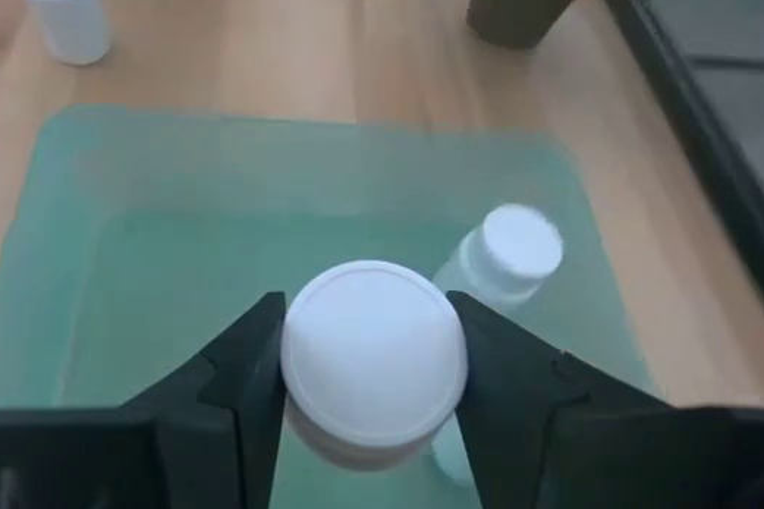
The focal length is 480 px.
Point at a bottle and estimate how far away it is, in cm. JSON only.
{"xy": [505, 261], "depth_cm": 19.8}
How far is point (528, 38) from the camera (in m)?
0.370
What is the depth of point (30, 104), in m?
0.300
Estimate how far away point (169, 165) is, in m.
0.245
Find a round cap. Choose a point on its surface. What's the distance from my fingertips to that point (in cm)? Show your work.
Where the fingertips would meet: pixel (359, 332), depth ≈ 10.9 cm
Round cap: pixel (374, 349), depth ≈ 8.8 cm
Ahead = object depth − fingertip depth = 8.8 − 10.9 = -2.1 cm
Right of the fingertips ≈ 0.1 cm
Down from the fingertips ≈ 0.0 cm
Distance = √(ahead² + right² + down²) = √((-2.1)² + 0.1² + 0.0²) = 2.1 cm
